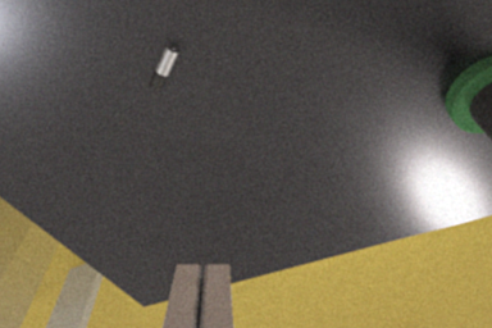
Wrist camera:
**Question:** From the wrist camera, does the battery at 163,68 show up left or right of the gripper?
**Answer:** left

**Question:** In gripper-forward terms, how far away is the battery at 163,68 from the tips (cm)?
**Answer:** roughly 27.4 centimetres

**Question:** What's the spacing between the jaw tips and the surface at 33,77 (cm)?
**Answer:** roughly 36.6 centimetres

